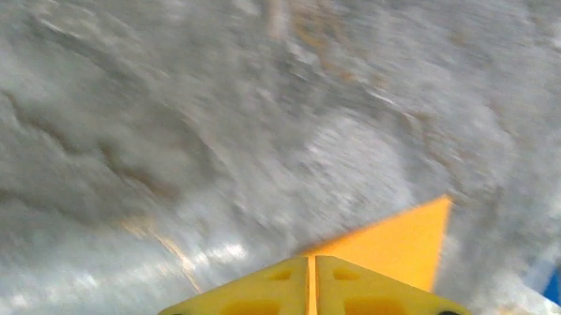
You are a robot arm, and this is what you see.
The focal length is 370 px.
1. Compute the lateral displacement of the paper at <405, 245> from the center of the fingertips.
Right: 4.7 centimeters.
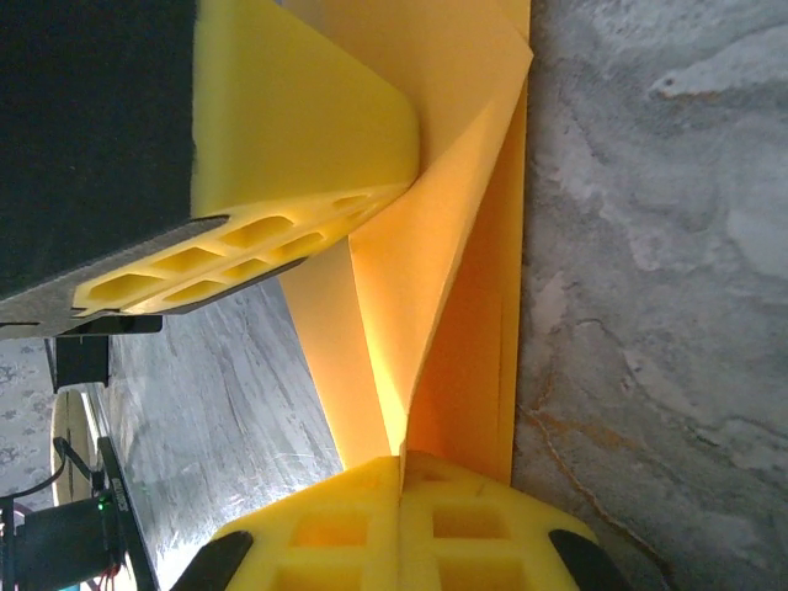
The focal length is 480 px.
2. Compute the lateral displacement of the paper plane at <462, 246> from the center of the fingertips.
Right: 1.0 centimeters.
